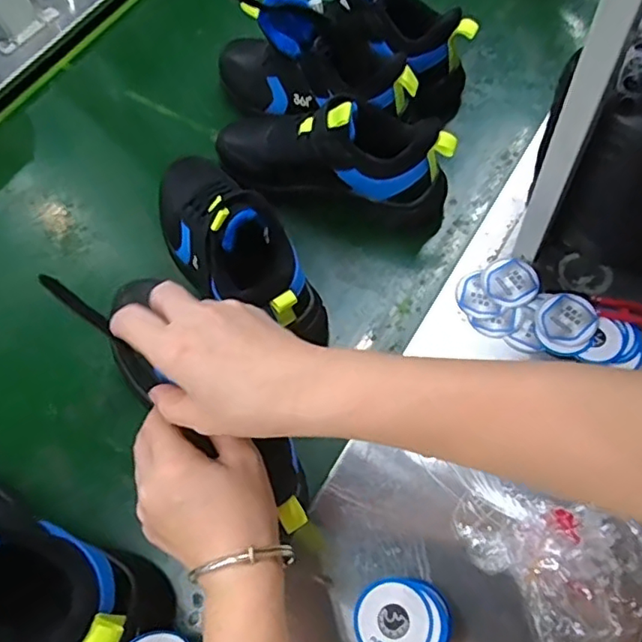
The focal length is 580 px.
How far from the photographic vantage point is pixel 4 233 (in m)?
0.627

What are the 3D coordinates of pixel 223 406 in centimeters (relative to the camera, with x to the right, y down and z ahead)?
(-5.1, 4.5, 30.9)

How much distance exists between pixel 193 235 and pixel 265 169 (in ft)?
0.342

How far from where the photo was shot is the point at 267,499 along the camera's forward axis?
350 millimetres

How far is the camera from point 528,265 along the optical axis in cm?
51.5

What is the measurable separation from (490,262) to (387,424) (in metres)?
0.281

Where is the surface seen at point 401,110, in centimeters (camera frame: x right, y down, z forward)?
(8.3, -21.5, 59.3)

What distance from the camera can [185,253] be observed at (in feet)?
1.793

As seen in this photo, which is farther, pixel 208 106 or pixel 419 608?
pixel 208 106

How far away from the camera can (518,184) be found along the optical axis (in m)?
0.564

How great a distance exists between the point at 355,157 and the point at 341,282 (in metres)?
0.118

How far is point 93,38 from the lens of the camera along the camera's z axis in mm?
749

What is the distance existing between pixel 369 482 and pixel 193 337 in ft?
0.669

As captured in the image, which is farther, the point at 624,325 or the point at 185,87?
the point at 185,87

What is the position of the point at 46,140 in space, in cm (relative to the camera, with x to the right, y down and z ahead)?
(-32.1, -21.1, 69.0)

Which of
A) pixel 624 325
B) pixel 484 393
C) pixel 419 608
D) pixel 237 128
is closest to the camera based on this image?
pixel 484 393

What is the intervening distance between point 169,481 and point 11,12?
65.5 centimetres

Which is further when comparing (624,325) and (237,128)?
(237,128)

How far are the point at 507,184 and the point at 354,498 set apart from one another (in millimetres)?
344

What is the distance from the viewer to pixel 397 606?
14.53 inches

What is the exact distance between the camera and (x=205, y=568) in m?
0.333

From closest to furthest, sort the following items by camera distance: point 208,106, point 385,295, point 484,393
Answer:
1. point 484,393
2. point 385,295
3. point 208,106

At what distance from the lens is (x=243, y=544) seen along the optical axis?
330mm
